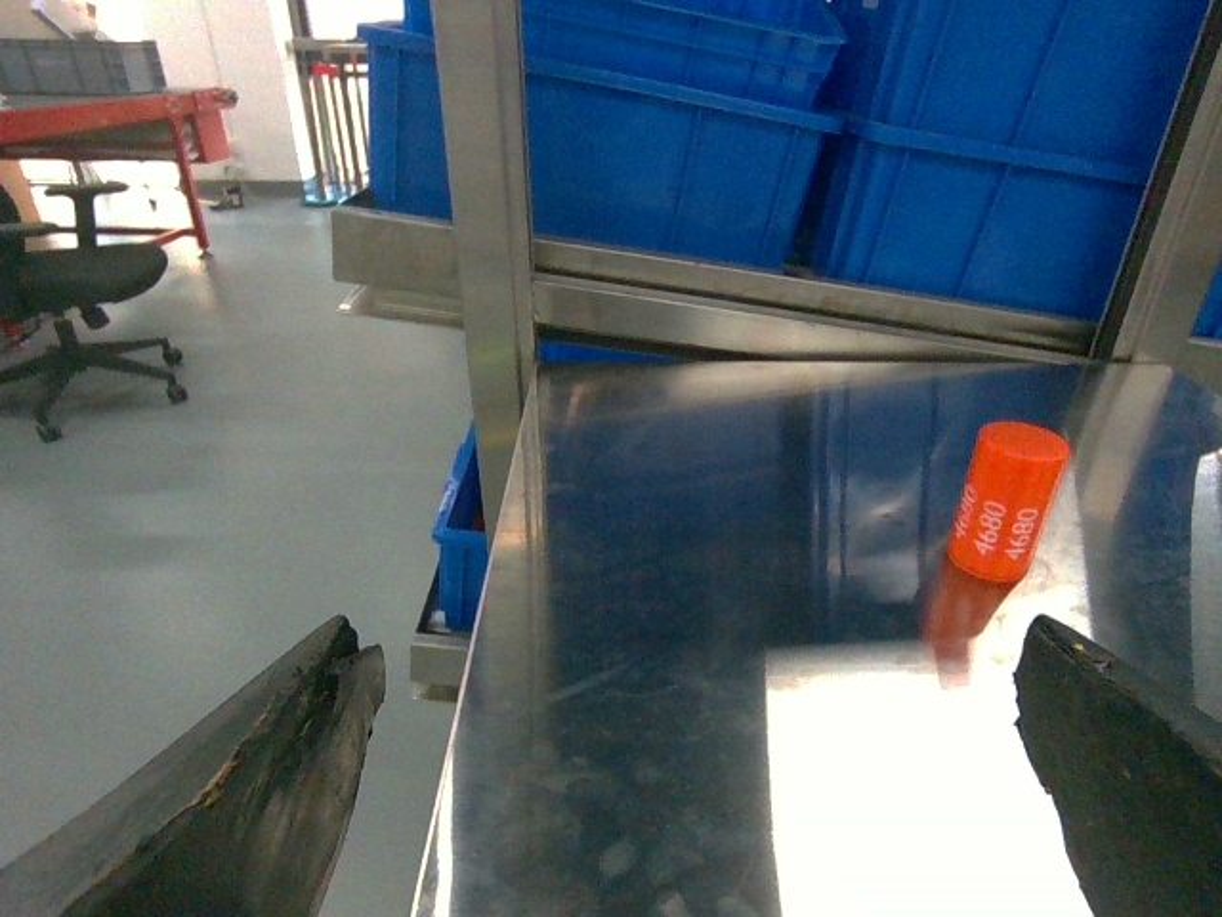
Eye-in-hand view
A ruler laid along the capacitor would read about 95 millimeters.
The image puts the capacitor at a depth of 417 millimeters.
